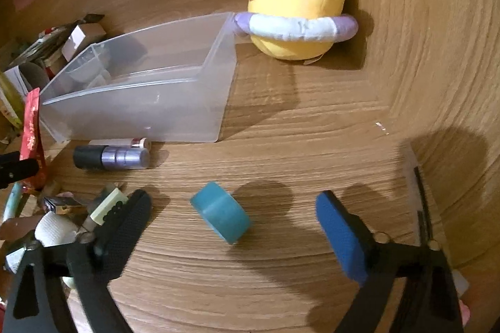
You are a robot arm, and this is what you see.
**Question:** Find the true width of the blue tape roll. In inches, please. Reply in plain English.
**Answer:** About 0.8 in across.

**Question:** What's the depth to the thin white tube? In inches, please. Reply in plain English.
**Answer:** The depth is 7.7 in.

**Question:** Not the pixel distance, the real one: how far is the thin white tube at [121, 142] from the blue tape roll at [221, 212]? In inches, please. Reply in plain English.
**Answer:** I get 5.5 in.

